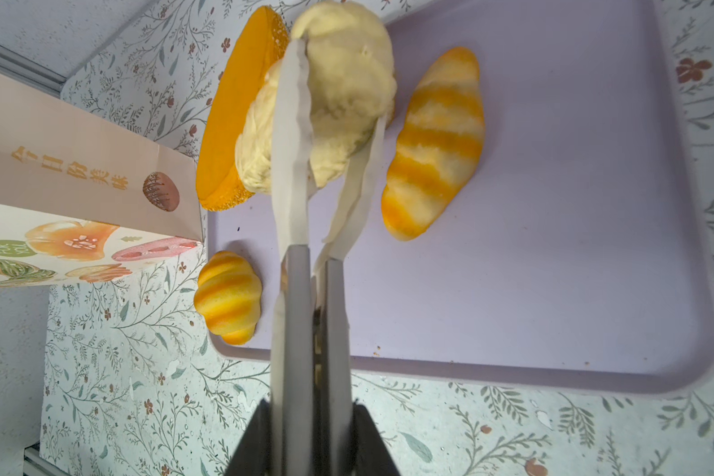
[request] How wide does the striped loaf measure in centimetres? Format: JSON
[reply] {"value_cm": 5.7}
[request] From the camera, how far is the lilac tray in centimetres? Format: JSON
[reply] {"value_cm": 19.2}
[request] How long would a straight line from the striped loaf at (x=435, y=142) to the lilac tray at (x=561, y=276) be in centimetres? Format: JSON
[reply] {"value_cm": 11.4}
